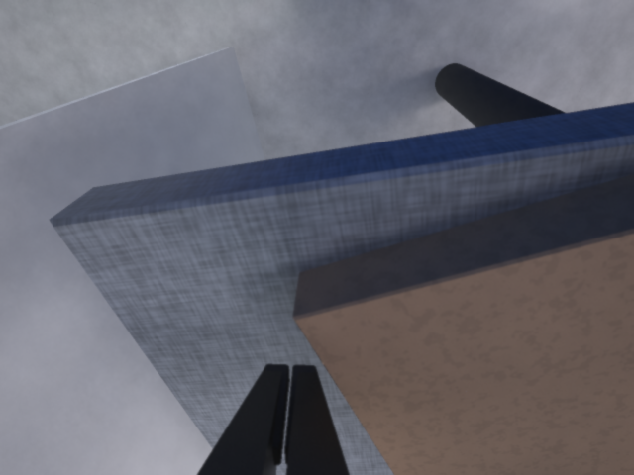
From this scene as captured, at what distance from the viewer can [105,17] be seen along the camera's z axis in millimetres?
901

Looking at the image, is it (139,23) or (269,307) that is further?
(139,23)

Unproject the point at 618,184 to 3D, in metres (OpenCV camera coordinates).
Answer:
(0.084, -0.015, 0.094)

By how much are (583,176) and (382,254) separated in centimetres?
6.1

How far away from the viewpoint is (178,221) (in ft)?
0.372

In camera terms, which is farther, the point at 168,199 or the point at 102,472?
the point at 102,472

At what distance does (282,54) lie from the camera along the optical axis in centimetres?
92.8

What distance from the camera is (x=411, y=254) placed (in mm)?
105

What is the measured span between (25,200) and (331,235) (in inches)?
12.88

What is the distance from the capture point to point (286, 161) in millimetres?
123

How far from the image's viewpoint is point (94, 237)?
119mm

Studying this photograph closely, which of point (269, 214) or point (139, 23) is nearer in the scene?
point (269, 214)

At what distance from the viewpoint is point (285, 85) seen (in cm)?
97.1

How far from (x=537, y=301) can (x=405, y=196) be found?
0.047 meters

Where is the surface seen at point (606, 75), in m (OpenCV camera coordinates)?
(0.779, -0.436, 0.913)

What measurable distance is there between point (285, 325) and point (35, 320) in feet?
0.940

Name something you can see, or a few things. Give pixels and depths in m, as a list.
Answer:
- box [490,339]: 0.104 m

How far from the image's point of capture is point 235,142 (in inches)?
33.38
